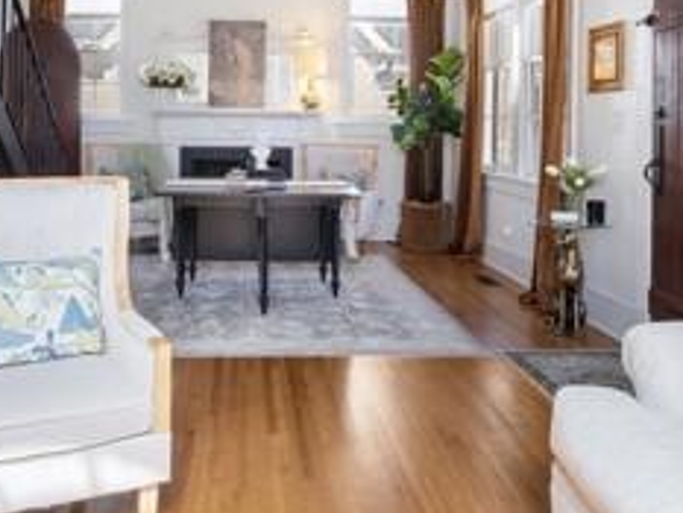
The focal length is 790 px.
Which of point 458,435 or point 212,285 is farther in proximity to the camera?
point 212,285

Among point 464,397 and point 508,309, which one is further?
point 508,309

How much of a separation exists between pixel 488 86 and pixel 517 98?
65 centimetres

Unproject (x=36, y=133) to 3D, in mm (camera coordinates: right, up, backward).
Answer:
(-2847, 1147, -7070)

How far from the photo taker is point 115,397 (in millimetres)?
2230

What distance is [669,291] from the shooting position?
164 inches

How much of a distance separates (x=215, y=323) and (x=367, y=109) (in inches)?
150

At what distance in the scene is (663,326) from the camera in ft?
7.46

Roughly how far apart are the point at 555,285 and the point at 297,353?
5.75 ft

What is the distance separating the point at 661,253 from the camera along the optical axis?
4.23 meters

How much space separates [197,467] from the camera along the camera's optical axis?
286 cm

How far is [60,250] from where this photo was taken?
2588 millimetres

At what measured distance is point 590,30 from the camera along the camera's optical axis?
16.0ft

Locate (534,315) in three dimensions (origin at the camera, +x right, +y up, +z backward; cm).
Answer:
(118, -33, -518)

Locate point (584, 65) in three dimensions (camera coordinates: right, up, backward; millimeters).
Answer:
(1517, 1219, -5010)

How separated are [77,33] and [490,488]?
20.2ft

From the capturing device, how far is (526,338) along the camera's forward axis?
464 cm

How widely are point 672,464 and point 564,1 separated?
3.94 m

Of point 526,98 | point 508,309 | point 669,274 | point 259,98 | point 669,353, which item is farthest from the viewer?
point 259,98

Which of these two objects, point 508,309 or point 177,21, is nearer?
point 508,309

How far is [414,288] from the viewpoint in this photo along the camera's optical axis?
19.1ft

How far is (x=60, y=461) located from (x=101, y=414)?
0.15m

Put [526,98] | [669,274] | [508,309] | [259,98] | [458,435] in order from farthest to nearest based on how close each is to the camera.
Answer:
[259,98]
[526,98]
[508,309]
[669,274]
[458,435]
